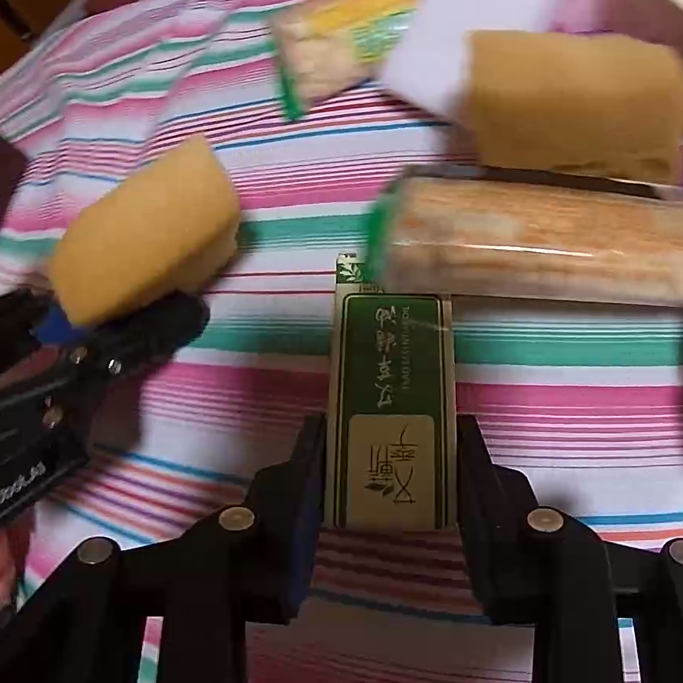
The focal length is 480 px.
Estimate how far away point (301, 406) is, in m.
0.15
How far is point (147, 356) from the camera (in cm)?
15.2
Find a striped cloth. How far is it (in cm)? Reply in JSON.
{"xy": [409, 668], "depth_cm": 10.6}
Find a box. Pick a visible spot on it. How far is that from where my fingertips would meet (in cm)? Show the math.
Where the fingertips would meet: pixel (391, 434), depth ≈ 12.9 cm
Box: pixel (391, 356), depth ≈ 11.4 cm
Ahead = object depth - fingertip depth = 11.4 - 12.9 = -1.5 cm
Right of the fingertips ≈ 0.0 cm
Down from the fingertips ≈ -2.4 cm
Distance = √(ahead² + right² + down²) = √((-1.5)² + 0.0² + (-2.4)²) = 2.8 cm
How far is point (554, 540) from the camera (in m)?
0.07
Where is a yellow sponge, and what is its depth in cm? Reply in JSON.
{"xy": [163, 230], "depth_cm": 13.9}
